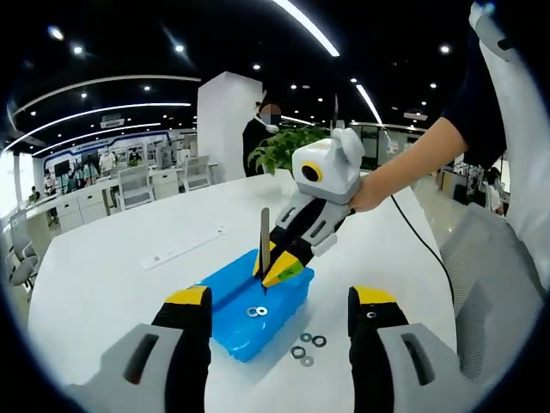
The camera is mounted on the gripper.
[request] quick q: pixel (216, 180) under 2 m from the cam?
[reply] No.
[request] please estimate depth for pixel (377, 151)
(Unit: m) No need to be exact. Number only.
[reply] 4.87
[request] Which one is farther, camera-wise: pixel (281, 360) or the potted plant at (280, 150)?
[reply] potted plant at (280, 150)
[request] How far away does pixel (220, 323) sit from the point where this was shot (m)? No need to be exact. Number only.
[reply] 0.21
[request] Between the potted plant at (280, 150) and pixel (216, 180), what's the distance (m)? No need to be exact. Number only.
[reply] 2.64
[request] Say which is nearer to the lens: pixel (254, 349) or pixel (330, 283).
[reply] pixel (254, 349)
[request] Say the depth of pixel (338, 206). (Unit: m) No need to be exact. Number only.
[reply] 0.21
